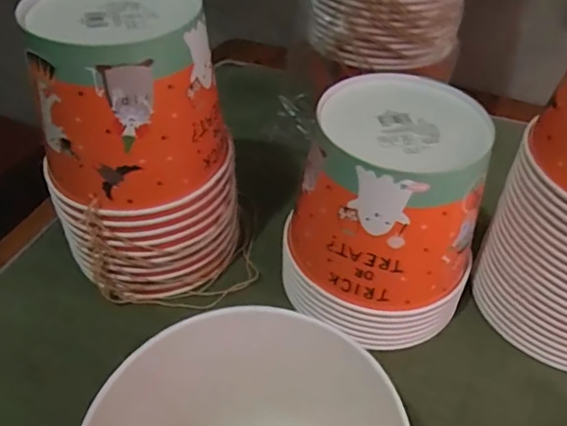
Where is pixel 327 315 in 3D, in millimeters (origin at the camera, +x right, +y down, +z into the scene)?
(38, 88, 461)

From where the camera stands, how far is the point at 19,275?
1.720ft

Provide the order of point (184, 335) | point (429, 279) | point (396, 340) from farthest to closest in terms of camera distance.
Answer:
1. point (396, 340)
2. point (429, 279)
3. point (184, 335)

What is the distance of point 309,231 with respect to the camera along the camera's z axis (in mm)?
432

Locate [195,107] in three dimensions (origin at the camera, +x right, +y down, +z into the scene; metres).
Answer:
(-0.067, -0.081, 0.411)

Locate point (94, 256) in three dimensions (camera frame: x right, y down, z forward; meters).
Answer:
(-0.162, 0.037, 0.461)

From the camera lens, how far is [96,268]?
18.54 inches

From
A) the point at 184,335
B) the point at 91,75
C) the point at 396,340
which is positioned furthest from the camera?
the point at 396,340

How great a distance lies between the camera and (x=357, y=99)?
427 mm

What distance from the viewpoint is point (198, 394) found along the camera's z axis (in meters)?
0.32

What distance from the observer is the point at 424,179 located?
0.36 meters

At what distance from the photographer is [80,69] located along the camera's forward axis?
35.6cm

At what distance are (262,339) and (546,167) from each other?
0.24 meters

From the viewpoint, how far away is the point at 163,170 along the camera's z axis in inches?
16.30

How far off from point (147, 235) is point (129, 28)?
0.534 feet

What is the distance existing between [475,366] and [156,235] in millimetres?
293

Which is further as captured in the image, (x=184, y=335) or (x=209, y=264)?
(x=209, y=264)

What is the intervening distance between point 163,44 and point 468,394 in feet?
1.19

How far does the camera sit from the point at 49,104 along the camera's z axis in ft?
1.26

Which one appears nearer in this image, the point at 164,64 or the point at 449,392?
the point at 164,64

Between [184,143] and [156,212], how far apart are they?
64 millimetres

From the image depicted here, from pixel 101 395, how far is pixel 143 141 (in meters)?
0.18
